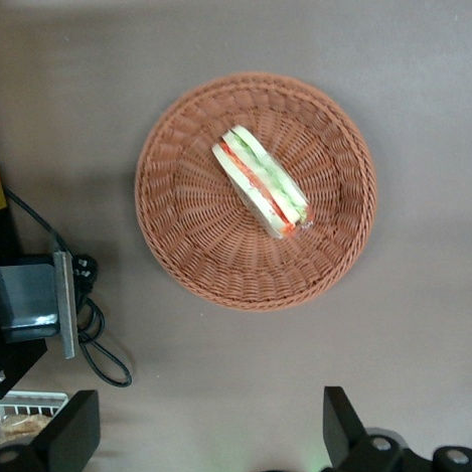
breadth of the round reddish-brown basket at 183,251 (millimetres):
290
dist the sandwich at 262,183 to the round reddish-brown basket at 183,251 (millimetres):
163
